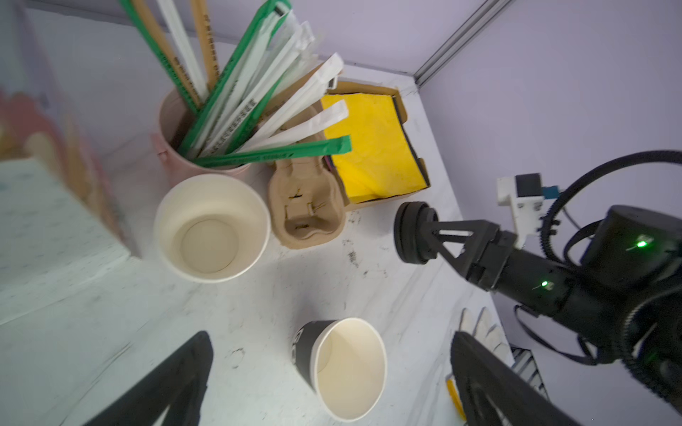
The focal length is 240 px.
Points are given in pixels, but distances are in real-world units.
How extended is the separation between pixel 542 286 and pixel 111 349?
1.471 ft

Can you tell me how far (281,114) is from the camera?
226 mm

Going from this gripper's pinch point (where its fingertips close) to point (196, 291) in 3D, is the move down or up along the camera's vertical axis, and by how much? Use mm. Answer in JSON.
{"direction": "down", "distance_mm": 43}

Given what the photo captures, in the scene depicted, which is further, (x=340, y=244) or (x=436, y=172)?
(x=436, y=172)

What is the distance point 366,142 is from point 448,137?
1.145 ft

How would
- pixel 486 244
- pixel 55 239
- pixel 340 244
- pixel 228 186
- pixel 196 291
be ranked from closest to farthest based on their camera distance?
pixel 55 239, pixel 228 186, pixel 486 244, pixel 196 291, pixel 340 244

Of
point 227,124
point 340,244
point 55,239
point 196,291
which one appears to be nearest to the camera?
point 55,239

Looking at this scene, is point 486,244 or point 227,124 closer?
point 227,124

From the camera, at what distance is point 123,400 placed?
63 millimetres

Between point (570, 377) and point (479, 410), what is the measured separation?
0.705m

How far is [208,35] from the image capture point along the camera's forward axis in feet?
0.715

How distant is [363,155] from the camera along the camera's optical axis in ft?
1.417

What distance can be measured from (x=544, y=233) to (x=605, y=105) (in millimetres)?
346

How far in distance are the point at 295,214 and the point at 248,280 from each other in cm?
10.7

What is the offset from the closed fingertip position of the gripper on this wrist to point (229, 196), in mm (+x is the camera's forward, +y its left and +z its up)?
(146, 105, 63)

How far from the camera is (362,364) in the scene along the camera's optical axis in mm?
291

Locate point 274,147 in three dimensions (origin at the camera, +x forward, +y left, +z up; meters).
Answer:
(0.234, 0.059, 0.057)

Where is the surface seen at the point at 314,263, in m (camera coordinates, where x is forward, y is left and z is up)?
(0.375, 0.031, -0.079)

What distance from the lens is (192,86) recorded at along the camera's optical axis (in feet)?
0.771

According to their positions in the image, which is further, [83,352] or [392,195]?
[392,195]

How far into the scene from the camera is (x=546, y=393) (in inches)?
22.18

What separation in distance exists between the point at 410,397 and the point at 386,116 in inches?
18.88

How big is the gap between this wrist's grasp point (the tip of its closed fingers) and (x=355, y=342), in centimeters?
23.4

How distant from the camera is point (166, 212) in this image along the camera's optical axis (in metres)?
0.192

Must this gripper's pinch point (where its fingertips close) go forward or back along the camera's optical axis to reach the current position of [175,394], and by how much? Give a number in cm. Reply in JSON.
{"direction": "back", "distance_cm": 2.0}

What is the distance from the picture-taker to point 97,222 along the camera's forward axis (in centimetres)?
13.6

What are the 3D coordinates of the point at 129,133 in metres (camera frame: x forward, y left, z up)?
(0.300, 0.258, 0.090)
